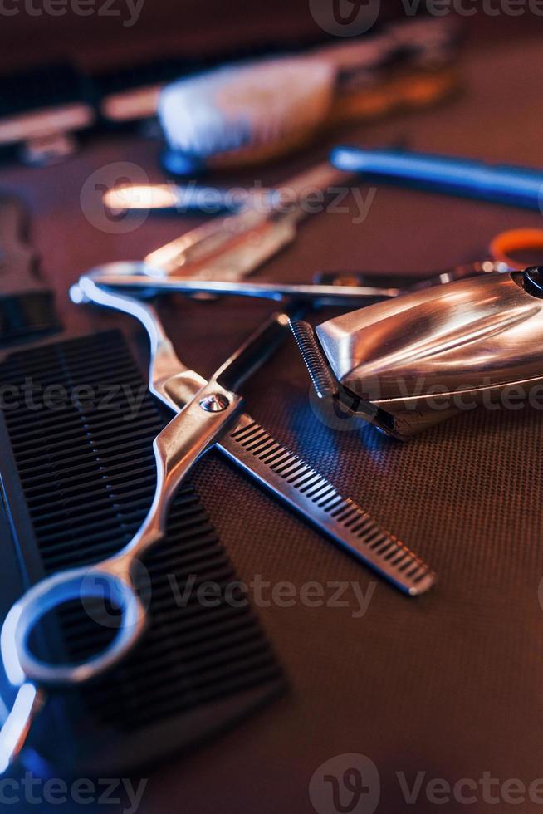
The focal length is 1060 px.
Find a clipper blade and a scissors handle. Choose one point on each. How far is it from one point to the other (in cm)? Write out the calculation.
Clipper blade: pixel (314, 360), depth ≈ 32.0 cm
Scissors handle: pixel (121, 565), depth ≈ 28.7 cm
Offset across the image ≈ 7.8 cm
Depth offset = 32.0 − 28.7 = 3.3 cm
Straight-line distance = √(offset across the image² + depth offset²) = √(7.8² + 3.3²) = 8.5 cm
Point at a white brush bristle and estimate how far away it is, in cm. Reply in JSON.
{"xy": [247, 110], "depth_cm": 45.0}
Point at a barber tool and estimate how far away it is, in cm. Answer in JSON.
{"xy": [274, 459], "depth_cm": 32.7}
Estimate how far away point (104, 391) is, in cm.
35.3
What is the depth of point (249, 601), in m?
0.301
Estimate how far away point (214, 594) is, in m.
0.299
